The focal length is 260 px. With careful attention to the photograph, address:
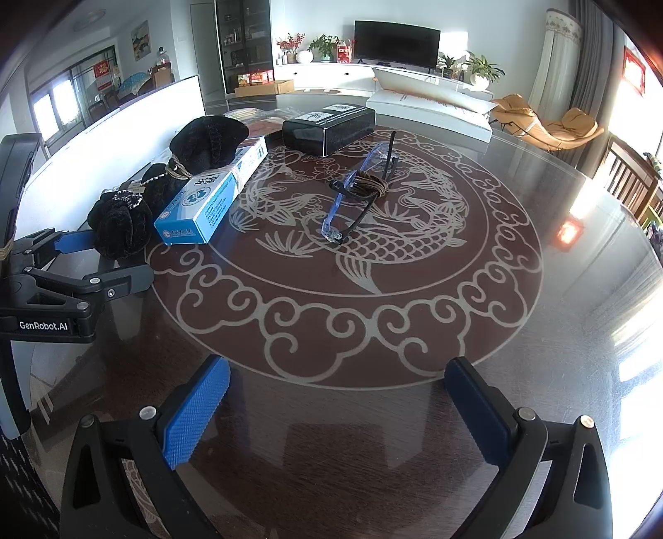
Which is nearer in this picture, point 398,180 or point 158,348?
point 158,348

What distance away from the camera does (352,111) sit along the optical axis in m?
0.24

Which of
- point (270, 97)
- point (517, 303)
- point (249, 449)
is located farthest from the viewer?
point (270, 97)

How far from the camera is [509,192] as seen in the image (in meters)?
0.21

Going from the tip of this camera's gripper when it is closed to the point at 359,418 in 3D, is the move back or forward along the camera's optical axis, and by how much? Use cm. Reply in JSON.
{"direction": "back", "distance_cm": 2.7}

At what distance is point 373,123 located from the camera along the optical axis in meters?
0.27

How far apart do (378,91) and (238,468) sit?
1.749ft

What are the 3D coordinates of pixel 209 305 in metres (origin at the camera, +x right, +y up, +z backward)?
(-0.073, -0.012, -0.135)

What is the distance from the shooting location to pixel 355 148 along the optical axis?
0.819 ft

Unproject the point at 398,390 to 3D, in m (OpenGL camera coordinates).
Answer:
(0.029, -0.049, -0.109)

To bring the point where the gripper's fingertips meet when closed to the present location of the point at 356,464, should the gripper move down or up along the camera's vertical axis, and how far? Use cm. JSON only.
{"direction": "down", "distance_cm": 4.0}

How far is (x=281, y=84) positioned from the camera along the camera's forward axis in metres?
2.08

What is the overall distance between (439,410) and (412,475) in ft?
0.11

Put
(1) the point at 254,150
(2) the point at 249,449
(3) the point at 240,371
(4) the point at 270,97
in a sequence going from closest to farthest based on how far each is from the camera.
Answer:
1. (2) the point at 249,449
2. (3) the point at 240,371
3. (1) the point at 254,150
4. (4) the point at 270,97

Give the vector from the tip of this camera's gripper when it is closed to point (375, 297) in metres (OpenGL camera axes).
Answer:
(0.021, 0.030, -0.010)

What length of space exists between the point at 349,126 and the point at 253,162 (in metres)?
0.11

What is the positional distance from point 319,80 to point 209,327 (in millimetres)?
3047

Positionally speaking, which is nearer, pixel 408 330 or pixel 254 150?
pixel 408 330

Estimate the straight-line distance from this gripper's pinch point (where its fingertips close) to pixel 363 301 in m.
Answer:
0.03

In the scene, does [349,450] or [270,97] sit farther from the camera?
[270,97]

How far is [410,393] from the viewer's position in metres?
0.11

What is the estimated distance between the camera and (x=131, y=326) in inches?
4.90

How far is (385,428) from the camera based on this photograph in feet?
0.32

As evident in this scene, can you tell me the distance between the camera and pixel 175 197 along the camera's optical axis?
160mm

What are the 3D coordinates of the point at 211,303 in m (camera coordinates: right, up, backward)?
(-0.072, -0.011, -0.136)

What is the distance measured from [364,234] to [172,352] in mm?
140

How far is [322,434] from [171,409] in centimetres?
6.3
